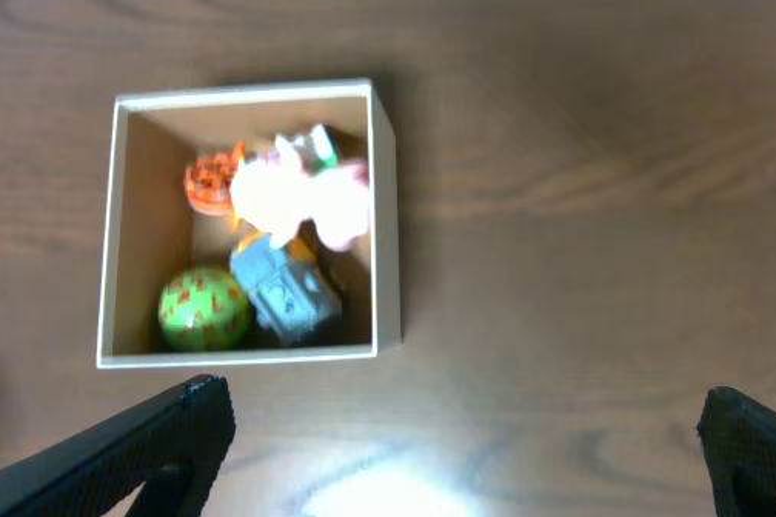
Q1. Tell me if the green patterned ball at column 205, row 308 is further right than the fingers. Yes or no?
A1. No

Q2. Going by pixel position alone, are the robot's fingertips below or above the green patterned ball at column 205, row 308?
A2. Below

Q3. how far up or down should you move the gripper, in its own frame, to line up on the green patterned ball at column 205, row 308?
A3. Down by 13 cm

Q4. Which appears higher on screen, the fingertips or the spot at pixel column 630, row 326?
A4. The spot at pixel column 630, row 326

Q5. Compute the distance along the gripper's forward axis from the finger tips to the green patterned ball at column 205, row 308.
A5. 24 cm

